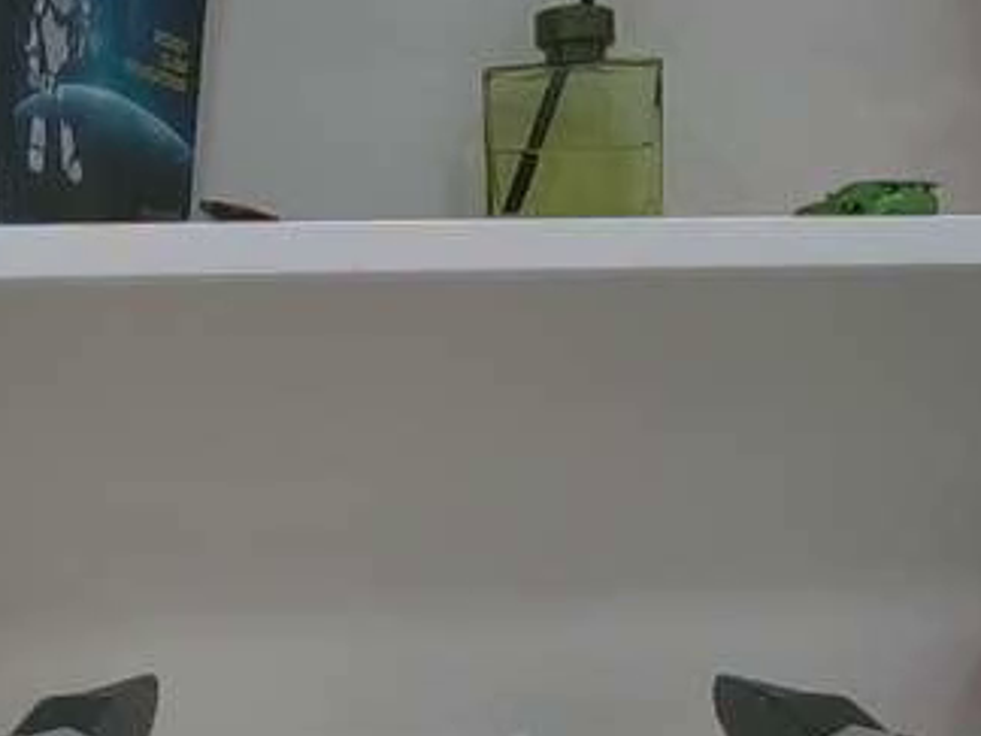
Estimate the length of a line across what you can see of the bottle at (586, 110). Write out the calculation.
Actual size ≈ 8.7 cm
Opposite edges: (485, 110), (661, 110)
Apparent size = 661 - 485 = 176 px
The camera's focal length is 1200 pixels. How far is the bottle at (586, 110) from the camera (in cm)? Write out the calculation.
Depth = focal length × actual size / apparent size = 1200 × 8.7 / 176 = 59.3 cm
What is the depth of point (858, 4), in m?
0.670
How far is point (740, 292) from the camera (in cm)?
60.4
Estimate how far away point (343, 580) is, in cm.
67.7
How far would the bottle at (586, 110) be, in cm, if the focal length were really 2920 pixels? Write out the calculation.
Depth = focal length × actual size / apparent size = 2920 × 8.7 / 176 = 144.3 cm
